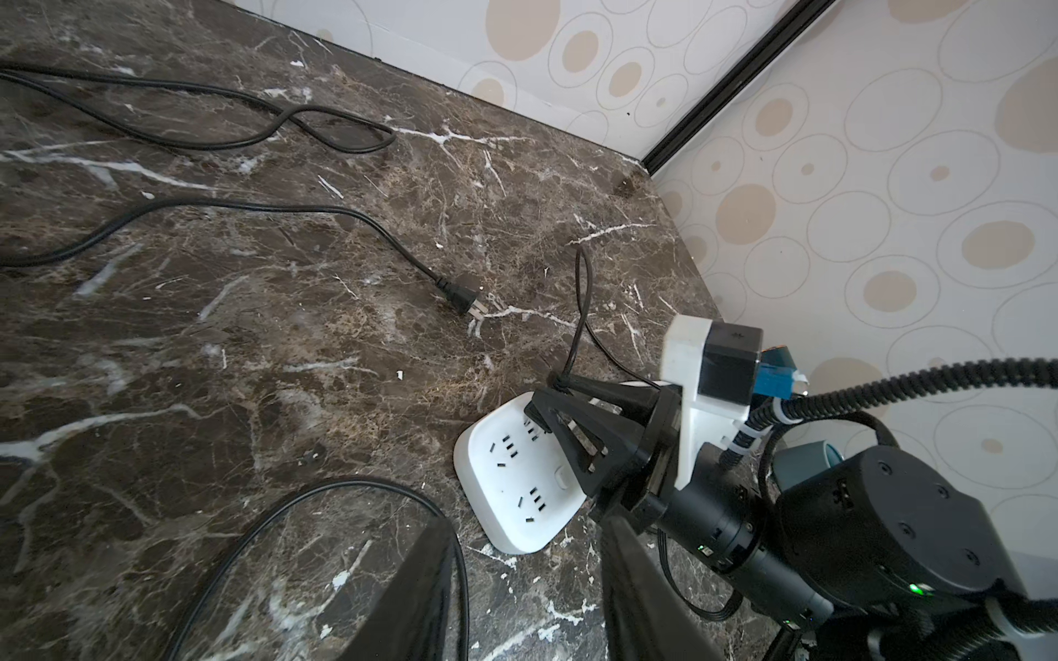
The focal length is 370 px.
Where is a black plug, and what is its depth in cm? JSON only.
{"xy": [460, 294], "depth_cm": 33.3}
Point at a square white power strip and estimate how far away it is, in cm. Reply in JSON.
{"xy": [512, 466], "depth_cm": 28.2}
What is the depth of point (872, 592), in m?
0.17
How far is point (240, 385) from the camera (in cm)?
23.1
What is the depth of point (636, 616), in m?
0.07
